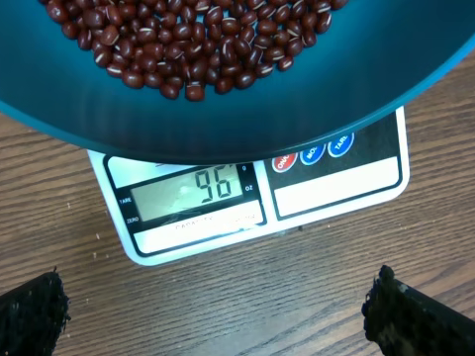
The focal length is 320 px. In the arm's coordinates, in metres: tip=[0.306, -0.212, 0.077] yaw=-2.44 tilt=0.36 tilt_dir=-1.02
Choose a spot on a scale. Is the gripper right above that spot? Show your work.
Scale: pixel (188, 209)
Spot straight below the gripper: (214, 231)
Gap right in the image ≈ -0.013 m
Gap up in the image ≈ 0.012 m
Image right, in the arm's axes = (cos(yaw), sin(yaw)) = (cos(-2.44), sin(-2.44)) = (-0.764, -0.645)
Image up, in the arm's axes = (-sin(yaw), cos(yaw)) = (0.645, -0.764)
Move = gap right · image right + gap up · image up = -0.013 · (-0.764, -0.645) + 0.012 · (0.645, -0.764) = (0.018, -0.001) m
Target = tip + move = (0.306, -0.212) + (0.018, -0.001) = (0.324, -0.213) m
Distance to move = √(0.018² + (-0.001)²) = 0.018 m
Lined up (within 0.02 m)? 0.018 < 0.02, so yes
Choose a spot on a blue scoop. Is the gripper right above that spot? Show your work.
Blue scoop: pixel (393, 44)
Spot straight below the gripper: (214, 231)
Gap right in the image ≈ 0.050 m
Gap up in the image ≈ 0.074 m
Image right, in the arm's axes = (cos(yaw), sin(yaw)) = (cos(-2.44), sin(-2.44)) = (-0.764, -0.645)
Image up, in the arm's axes = (-sin(yaw), cos(yaw)) = (0.645, -0.764)
Move = gap right · image right + gap up · image up = 0.050 · (-0.764, -0.645) + 0.074 · (0.645, -0.764) = (0.010, -0.089) m
Target = tip + move = (0.306, -0.212) + (0.010, -0.089) = (0.316, -0.301) m
Distance to move = √(0.010² + (-0.089)²) = 0.090 m
Lined up (within 0.02 m)? 0.090 ≥ 0.02, so no
